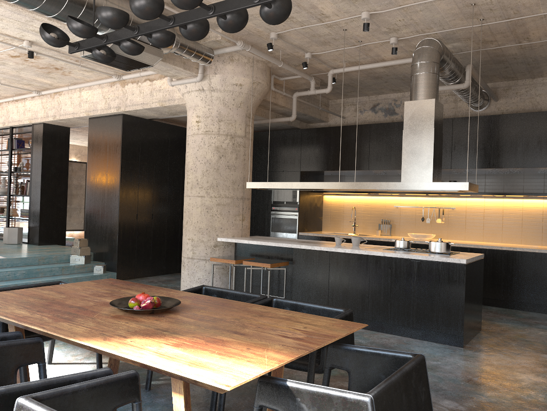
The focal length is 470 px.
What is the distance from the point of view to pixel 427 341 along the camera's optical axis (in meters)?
5.30

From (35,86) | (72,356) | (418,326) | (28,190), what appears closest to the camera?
(72,356)

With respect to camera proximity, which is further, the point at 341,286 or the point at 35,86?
the point at 35,86

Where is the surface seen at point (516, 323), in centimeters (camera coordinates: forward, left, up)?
(634, -326, -158)

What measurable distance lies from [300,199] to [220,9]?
699cm

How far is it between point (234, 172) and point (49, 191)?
5018mm

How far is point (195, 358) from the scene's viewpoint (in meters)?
2.08

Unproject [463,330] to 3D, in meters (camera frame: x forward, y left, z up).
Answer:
(5.08, -2.04, -1.34)

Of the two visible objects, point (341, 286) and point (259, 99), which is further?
point (259, 99)

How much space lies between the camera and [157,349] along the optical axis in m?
2.19

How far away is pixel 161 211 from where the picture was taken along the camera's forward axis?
30.7 ft

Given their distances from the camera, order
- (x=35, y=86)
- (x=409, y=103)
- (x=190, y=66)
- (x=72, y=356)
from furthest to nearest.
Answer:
(x=35, y=86) > (x=190, y=66) > (x=409, y=103) > (x=72, y=356)

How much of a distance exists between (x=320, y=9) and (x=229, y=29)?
125 inches

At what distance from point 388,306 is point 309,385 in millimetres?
3837

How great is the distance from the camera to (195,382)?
1851 millimetres

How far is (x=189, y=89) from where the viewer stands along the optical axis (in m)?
7.20

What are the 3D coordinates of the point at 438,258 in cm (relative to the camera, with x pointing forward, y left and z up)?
(524, -182, -59)

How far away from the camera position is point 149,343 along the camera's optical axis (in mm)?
2276

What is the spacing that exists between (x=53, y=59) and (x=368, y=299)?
6091mm

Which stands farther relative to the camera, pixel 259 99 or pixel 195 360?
pixel 259 99

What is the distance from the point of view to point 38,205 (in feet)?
32.5

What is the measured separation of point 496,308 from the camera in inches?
288

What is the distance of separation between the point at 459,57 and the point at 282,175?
13.1 ft
